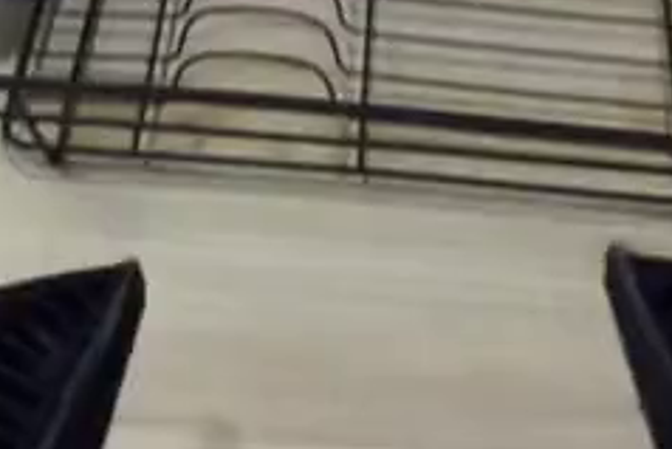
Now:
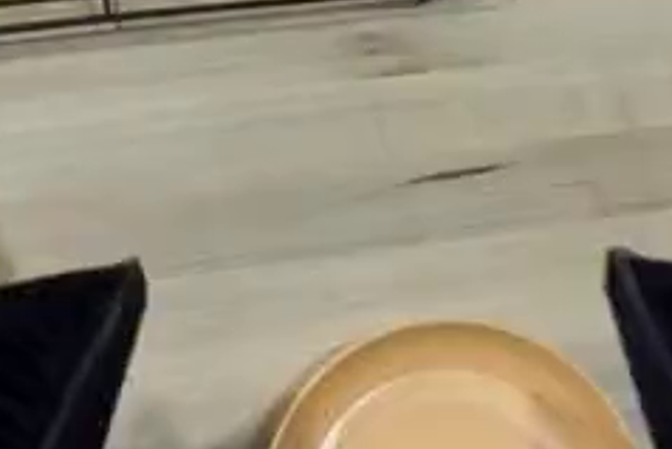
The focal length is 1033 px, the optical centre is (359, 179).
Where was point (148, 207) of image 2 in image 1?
[359, 372]
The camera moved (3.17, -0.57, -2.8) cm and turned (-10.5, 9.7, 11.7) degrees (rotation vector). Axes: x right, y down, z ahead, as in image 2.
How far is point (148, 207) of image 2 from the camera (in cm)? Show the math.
In image 1: (359, 372)
Lens distortion: small
Without the rotation = (359, 372) rotated by (10.5, -9.7, -11.7) degrees = (205, 196)
Shift in x = 205 − 148 = 57 px
Pixels from centre = 205 − 359 = -154 px
Depth = (focal length × move right − pixels from centre × move ahead) ÷ shift = (1033 × 3.17 − (-154) × (-2.8)) ÷ 57 = (3274.61 − 431.2) ÷ 57 = 2843.41 ÷ 57 = 49.9 cm
